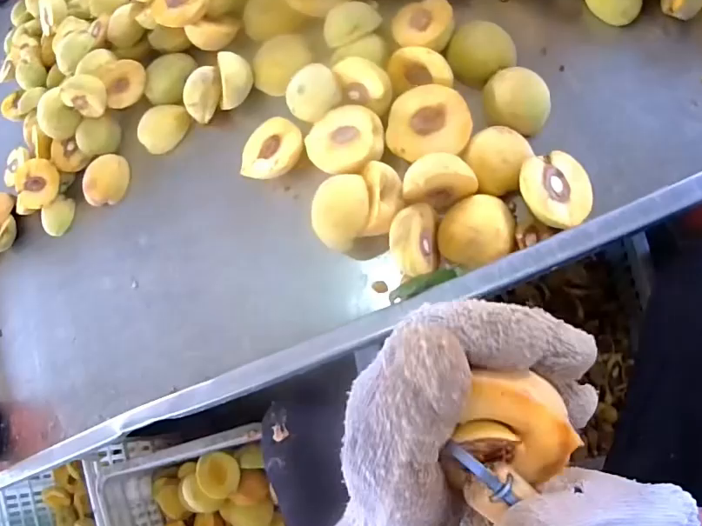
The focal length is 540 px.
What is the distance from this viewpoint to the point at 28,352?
25.56 inches

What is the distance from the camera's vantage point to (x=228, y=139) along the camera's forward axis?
594mm

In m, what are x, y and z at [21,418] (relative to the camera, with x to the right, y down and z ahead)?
(-0.475, 0.214, 0.640)

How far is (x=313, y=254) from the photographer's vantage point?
542 mm

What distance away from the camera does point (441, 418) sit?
18.5 cm

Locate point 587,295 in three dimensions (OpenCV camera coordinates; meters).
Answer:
(0.325, 0.040, 0.686)

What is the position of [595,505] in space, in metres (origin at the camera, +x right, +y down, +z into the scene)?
(0.100, 0.096, 0.184)

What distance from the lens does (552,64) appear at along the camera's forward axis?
481 mm

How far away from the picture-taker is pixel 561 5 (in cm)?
49.4

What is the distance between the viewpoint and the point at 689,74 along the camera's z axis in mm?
426

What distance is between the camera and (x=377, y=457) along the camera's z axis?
0.639 ft

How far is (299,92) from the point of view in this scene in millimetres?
519
